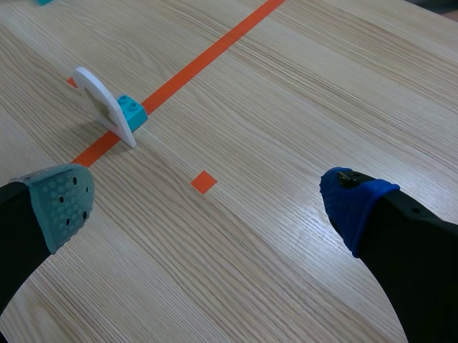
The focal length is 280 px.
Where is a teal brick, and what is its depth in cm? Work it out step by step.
Pixel: (132, 111)
Endpoints: (126, 95), (140, 125)
Size in pixels = sqrt((140 - 126)^2 + (125 - 95)^2) = 33 px
Actual size: about 3.6 cm
Depth = focal length * actual size / size in pixels = 280 * 3.6 / 33 = 30.5 cm
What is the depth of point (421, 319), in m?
0.068
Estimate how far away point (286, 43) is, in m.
0.365
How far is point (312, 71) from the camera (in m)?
0.343
